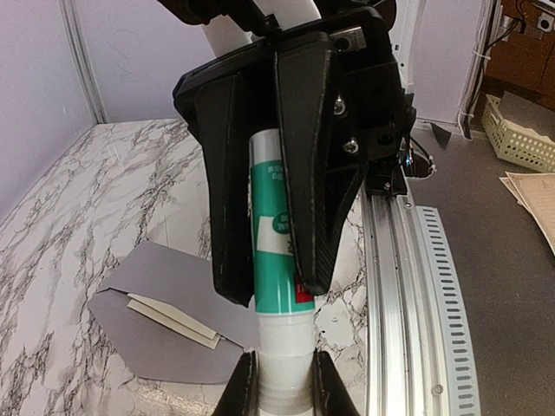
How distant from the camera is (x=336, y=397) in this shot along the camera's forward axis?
0.210 feet

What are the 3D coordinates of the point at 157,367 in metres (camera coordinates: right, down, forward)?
(-0.132, 0.162, 0.261)

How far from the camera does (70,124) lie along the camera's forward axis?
637 mm

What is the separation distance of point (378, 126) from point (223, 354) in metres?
0.260

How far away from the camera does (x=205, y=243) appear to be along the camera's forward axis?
0.383m

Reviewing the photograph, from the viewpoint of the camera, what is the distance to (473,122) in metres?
0.605

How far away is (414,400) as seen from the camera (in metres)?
0.231

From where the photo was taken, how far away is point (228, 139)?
9.5 centimetres

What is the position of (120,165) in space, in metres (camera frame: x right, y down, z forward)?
(-0.333, -0.101, 0.535)

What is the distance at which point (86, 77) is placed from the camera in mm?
644

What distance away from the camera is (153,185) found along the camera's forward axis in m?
0.478

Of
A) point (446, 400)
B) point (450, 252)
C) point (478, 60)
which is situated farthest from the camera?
point (478, 60)

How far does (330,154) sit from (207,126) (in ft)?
0.166

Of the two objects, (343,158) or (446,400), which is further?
(446,400)

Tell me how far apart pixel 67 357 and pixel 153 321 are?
0.128m

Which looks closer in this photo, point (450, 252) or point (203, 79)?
point (203, 79)

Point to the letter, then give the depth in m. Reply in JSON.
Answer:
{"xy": [178, 319], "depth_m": 0.297}

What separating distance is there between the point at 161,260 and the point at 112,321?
0.105 meters
